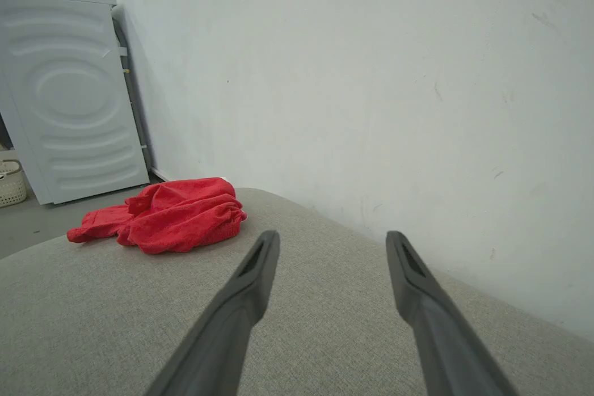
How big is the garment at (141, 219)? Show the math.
Real span ≈ 25.6 cm
Opposite edges: (82, 224), (242, 211)
Span in pixels = sqrt((242 - 82)^2 + (224 - 211)^2) = 161 px
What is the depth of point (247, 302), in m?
0.080
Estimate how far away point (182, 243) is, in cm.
35.6
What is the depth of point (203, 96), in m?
0.929
